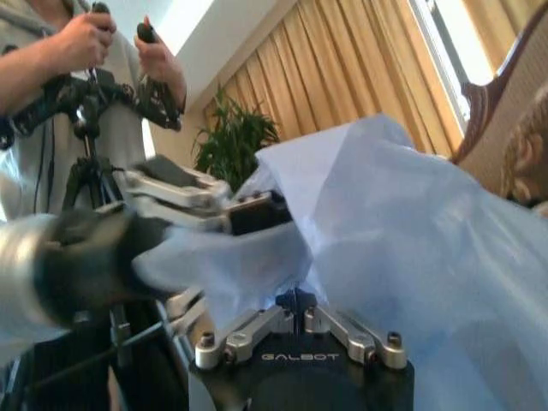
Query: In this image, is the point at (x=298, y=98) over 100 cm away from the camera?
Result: Yes
